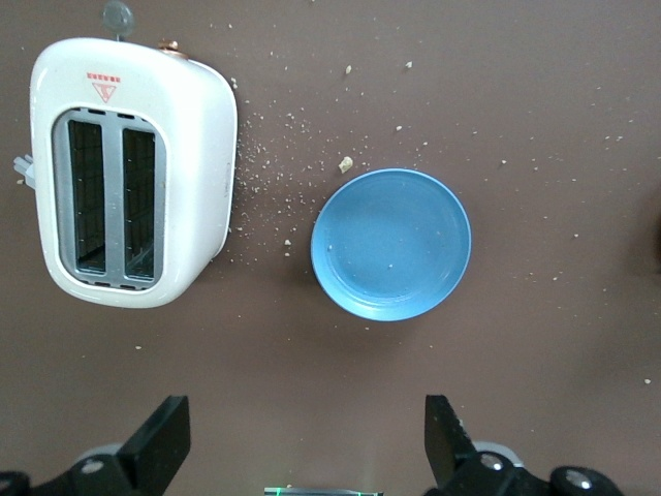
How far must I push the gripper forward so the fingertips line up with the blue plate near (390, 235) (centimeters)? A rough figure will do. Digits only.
35
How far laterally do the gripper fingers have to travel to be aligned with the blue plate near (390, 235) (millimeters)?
right: 81
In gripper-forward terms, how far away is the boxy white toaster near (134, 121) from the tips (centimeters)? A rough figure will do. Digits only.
16
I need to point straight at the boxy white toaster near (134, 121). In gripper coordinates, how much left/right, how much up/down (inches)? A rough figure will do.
left: 6, up: 6
